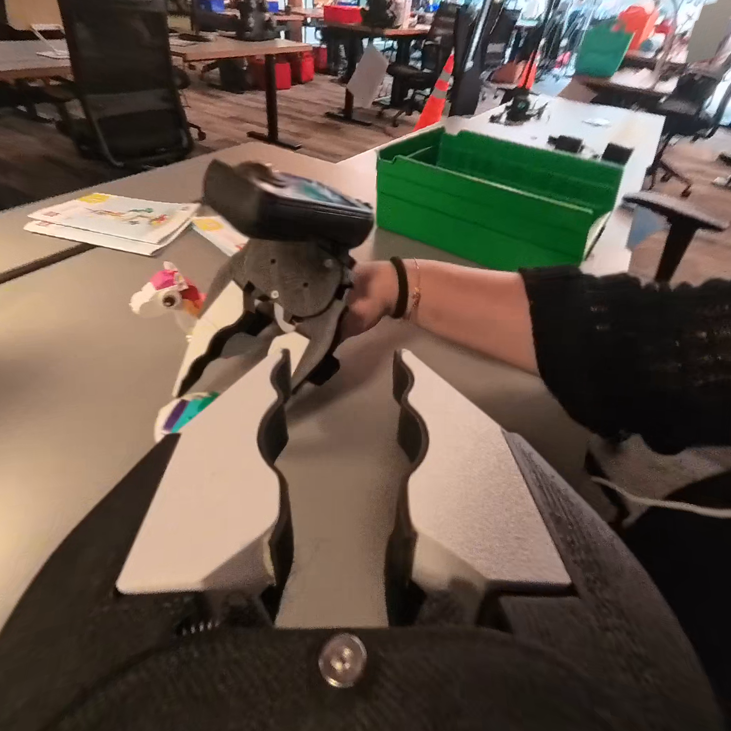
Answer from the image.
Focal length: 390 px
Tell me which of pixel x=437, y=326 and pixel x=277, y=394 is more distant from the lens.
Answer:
Pixel x=437, y=326
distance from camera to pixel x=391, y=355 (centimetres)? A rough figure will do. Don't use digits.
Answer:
Thirty-nine centimetres
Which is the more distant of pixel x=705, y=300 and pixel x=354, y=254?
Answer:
Pixel x=354, y=254
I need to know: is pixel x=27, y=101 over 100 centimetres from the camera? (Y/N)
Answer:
Y
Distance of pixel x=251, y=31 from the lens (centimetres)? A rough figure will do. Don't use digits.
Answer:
Two hundred ninety-three centimetres
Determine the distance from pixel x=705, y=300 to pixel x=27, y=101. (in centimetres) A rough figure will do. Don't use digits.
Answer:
Two hundred fifty-eight centimetres
